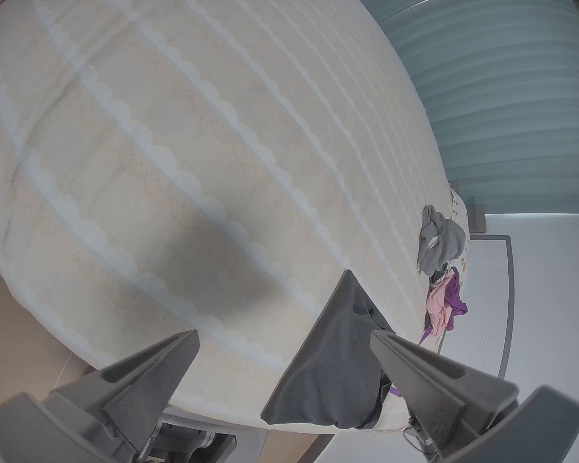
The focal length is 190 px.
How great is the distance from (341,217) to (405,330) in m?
0.425

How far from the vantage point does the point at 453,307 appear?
50.3cm

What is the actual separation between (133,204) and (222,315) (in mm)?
113

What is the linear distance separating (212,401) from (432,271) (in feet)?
1.898

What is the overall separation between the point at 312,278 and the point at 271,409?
164 mm

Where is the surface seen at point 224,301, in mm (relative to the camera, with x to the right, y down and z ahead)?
(-56, 59, 148)

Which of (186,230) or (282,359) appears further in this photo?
(282,359)

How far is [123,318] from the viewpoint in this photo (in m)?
0.098

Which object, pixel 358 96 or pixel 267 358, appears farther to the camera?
pixel 358 96

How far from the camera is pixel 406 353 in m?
0.061

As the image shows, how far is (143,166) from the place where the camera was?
11.4 cm

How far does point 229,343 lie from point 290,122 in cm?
23.9

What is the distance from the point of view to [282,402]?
6.49 inches

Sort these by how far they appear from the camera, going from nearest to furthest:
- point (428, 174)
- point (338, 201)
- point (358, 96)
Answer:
point (338, 201)
point (358, 96)
point (428, 174)

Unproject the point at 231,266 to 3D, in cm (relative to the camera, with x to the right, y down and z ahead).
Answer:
(-5.0, 3.0, 15.5)

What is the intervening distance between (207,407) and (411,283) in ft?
1.657

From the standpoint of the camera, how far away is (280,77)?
0.197 m

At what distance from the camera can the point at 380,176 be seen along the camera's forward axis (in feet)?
1.082

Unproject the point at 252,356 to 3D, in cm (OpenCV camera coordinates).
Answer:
(-3.6, 12.3, 16.0)

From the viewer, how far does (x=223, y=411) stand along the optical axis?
134 millimetres

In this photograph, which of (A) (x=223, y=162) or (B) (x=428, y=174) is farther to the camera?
(B) (x=428, y=174)

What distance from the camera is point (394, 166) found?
38.0cm

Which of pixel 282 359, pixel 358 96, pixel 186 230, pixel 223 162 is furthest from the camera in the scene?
pixel 358 96
